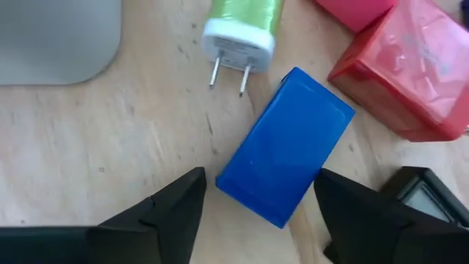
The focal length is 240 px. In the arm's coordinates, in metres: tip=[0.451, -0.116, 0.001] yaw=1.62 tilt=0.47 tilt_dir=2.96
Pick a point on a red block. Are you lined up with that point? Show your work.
Red block: at (410, 73)
Spot straight below the gripper: (258, 175)
Offset right in the picture ≈ 0.057 m
Offset up in the picture ≈ 0.040 m
Picture right, in the arm's axes = (cos(yaw), sin(yaw)) = (cos(1.62), sin(1.62)) = (-0.049, 0.999)
Picture up, in the arm's axes = (-sin(yaw), cos(yaw)) = (-0.999, -0.049)
Move = offset right · picture right + offset up · picture up = 0.057 · (-0.049, 0.999) + 0.040 · (-0.999, -0.049) = (-0.043, 0.055) m
Target = tip + move = (0.451, -0.116) + (-0.043, 0.055) = (0.408, -0.061) m
Length of the move = √((-0.043)² + 0.055²) = 0.070 m
Lined up (within 0.02 m)? 0.070 ≥ 0.02, so no
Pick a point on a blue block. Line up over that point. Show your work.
Blue block: at (282, 157)
Spot straight below the gripper: (258, 175)
Offset right in the picture ≈ 0.006 m
Offset up in the picture ≈ 0.008 m
Picture right, in the arm's axes = (cos(yaw), sin(yaw)) = (cos(1.62), sin(1.62)) = (-0.049, 0.999)
Picture up, in the arm's axes = (-sin(yaw), cos(yaw)) = (-0.999, -0.049)
Move = offset right · picture right + offset up · picture up = 0.006 · (-0.049, 0.999) + 0.008 · (-0.999, -0.049) = (-0.008, 0.006) m
Target = tip + move = (0.451, -0.116) + (-0.008, 0.006) = (0.443, -0.110) m
Length of the move = √((-0.008)² + 0.006²) = 0.010 m
Lined up to begin with (within 0.02 m)? 0.010 < 0.02, so yes
